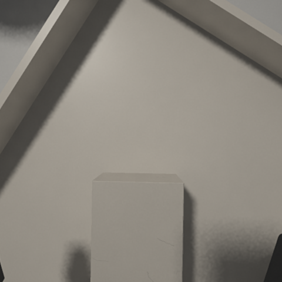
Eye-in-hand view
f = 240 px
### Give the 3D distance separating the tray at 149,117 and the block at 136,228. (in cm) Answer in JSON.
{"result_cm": 5.8}

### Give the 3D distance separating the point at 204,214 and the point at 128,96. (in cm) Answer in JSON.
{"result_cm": 7.6}

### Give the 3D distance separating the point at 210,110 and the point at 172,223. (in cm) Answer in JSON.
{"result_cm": 6.3}

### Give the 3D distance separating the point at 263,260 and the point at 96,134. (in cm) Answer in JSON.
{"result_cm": 11.2}

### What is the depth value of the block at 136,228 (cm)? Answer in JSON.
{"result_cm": 10.1}

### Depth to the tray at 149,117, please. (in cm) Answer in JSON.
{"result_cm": 12.8}

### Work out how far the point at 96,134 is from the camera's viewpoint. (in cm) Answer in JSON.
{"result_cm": 12.8}

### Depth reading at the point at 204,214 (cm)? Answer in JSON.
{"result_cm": 12.8}

